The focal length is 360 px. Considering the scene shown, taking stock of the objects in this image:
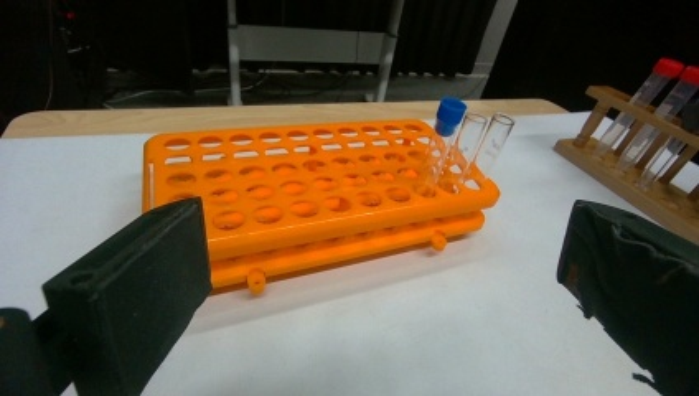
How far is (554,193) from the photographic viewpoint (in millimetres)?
377

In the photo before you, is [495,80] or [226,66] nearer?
[495,80]

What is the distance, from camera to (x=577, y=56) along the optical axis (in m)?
1.150

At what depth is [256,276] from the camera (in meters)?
0.214

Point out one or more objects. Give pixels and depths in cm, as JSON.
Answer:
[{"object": "orange rack", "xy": [314, 193], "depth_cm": 23.6}]

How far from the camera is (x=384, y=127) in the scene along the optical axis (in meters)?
0.332

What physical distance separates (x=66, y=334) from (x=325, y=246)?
0.592 feet

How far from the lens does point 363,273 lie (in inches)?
9.97

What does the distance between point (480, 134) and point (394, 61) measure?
2.276 meters

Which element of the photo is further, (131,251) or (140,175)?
(140,175)

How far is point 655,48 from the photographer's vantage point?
948 millimetres

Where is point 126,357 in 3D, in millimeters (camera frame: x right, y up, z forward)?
(-38, -27, 61)

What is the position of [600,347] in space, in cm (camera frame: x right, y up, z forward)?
(16.5, -9.7, 23.3)

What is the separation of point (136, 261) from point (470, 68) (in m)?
2.864

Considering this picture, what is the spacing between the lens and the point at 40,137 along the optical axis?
319 mm

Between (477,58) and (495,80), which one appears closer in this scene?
(495,80)

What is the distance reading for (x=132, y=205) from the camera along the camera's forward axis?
0.271 m

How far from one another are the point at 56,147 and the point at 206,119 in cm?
15.1
